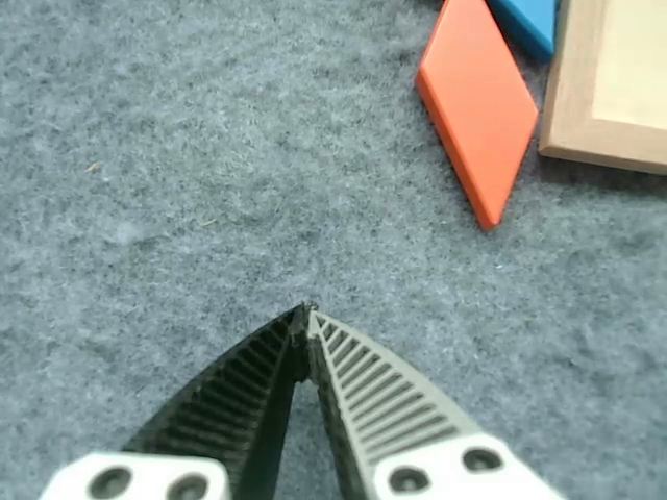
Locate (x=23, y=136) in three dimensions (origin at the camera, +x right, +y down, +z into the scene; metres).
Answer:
(-0.096, -0.036, 0.147)

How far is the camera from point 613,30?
0.127 m

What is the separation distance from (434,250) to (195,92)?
85 millimetres

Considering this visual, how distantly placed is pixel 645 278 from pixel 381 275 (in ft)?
0.233

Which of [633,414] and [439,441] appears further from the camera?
[633,414]

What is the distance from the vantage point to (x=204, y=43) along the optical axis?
5.66 inches

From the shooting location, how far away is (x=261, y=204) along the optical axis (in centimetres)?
13.7

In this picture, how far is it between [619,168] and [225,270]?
0.377ft

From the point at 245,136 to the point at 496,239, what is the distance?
7.8 centimetres

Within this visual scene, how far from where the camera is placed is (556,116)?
4.90 inches

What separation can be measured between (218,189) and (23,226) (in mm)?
62

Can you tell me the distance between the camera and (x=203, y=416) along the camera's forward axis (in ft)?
0.290

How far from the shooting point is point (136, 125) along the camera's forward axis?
143mm

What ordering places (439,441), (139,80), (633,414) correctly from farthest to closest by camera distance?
(139,80), (633,414), (439,441)

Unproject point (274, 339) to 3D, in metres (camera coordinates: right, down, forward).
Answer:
(-0.014, 0.021, 0.113)

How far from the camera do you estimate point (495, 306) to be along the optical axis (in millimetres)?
130

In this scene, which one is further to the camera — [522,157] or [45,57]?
[45,57]

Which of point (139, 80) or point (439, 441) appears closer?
point (439, 441)

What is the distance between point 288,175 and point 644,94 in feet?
0.322

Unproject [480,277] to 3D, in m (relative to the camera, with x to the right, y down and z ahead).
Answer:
(0.041, 0.007, 0.132)

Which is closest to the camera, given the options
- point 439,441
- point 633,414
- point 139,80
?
point 439,441

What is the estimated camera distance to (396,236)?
13.4cm

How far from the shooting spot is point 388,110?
0.137 m
